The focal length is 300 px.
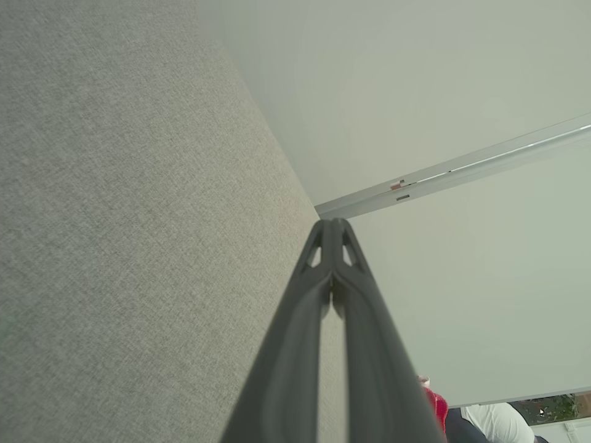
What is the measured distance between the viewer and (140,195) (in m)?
0.20

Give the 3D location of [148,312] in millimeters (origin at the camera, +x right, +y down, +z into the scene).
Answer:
(-87, 55, 186)

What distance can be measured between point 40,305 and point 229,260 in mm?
128

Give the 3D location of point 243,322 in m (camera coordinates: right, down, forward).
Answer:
(-0.042, 0.082, 0.249)

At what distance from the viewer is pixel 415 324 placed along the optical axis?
962 millimetres

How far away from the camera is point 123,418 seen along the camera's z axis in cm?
16.0

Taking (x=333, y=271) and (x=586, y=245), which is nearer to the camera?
(x=333, y=271)

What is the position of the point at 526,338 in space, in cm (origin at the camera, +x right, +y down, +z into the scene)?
(71.3, 36.3, 87.3)

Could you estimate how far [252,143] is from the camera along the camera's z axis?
355mm

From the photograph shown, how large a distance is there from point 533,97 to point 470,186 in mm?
220

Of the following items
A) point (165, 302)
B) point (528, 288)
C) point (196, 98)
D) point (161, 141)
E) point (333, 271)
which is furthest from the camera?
point (528, 288)

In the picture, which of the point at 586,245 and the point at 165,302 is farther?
the point at 586,245

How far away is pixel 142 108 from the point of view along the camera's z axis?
8.75 inches

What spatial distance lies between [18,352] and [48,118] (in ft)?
0.39

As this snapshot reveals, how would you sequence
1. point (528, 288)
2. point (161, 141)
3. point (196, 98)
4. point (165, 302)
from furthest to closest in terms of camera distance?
point (528, 288), point (196, 98), point (161, 141), point (165, 302)

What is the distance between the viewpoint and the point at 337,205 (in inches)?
31.55

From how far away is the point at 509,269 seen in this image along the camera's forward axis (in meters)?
0.77

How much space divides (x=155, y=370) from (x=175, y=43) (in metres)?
0.27

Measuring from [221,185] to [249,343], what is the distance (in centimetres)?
13.7

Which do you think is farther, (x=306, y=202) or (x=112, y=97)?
(x=306, y=202)

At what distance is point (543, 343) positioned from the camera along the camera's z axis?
2.831 ft

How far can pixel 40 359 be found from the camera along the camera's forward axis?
0.14 m

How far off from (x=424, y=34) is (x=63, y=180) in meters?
0.64
